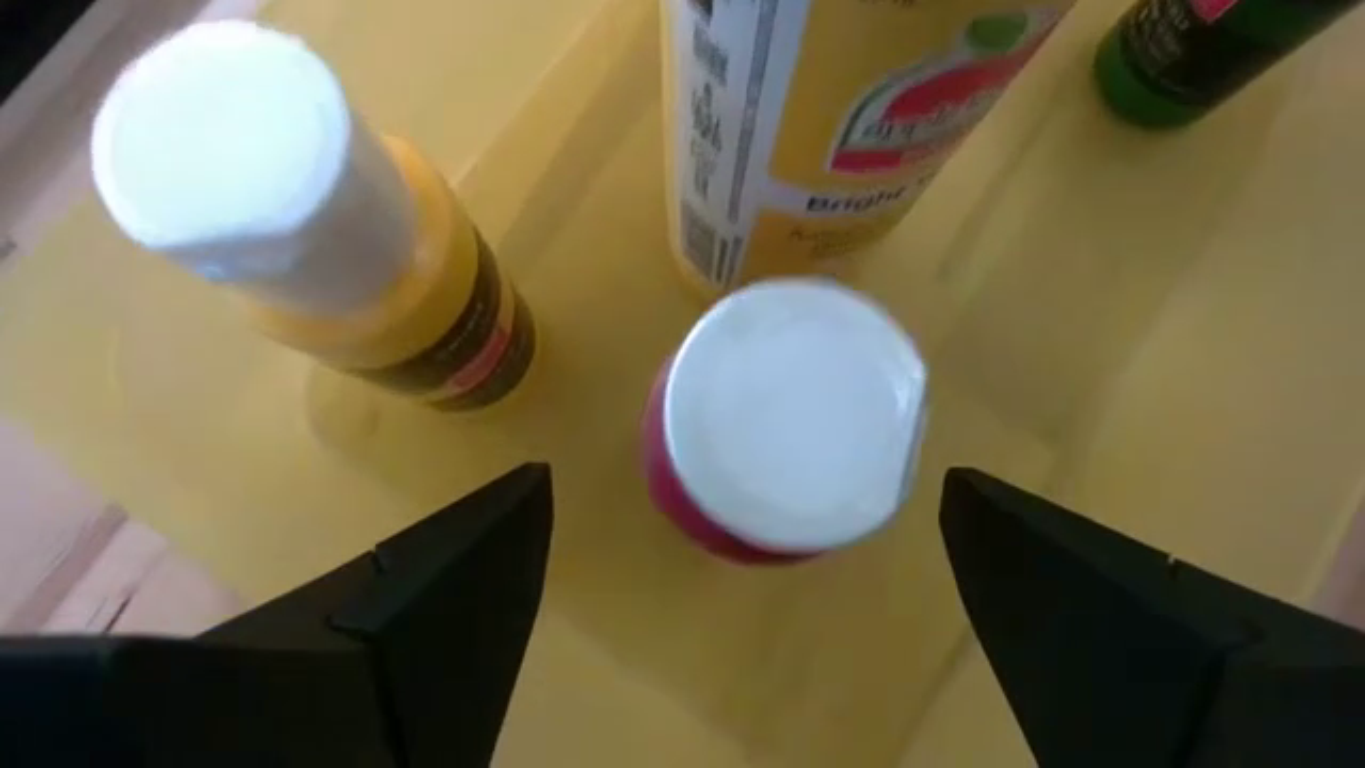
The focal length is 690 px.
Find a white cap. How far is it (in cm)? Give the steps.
Pixel: (248, 182)
Edge pixels: (152, 248), (351, 112)
Span in the image = √((351 − 152)² + (248 − 112)²) = 241 px
True span ≈ 2.4 cm
Distance = focal length × true span / span in the image = 690 × 2.4 / 241 = 6.9 cm
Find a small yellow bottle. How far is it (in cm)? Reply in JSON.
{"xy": [295, 205], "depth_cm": 6.9}
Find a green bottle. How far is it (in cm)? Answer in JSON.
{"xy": [1186, 50], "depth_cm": 15.5}
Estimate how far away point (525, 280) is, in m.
0.17
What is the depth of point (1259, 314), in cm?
17.3
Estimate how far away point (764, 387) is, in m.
0.07
